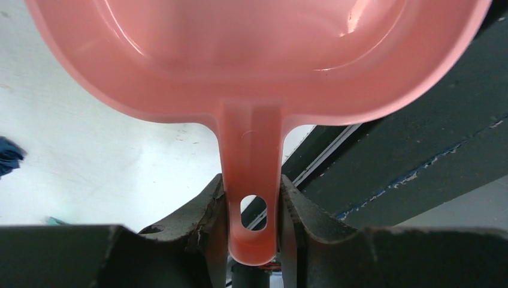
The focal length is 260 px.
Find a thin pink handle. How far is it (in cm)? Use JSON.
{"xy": [249, 124], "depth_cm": 10.4}
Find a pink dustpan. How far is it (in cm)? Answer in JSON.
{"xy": [254, 68], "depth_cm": 11.8}
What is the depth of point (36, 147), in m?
0.203
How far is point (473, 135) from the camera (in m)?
0.175
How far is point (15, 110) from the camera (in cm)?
17.0
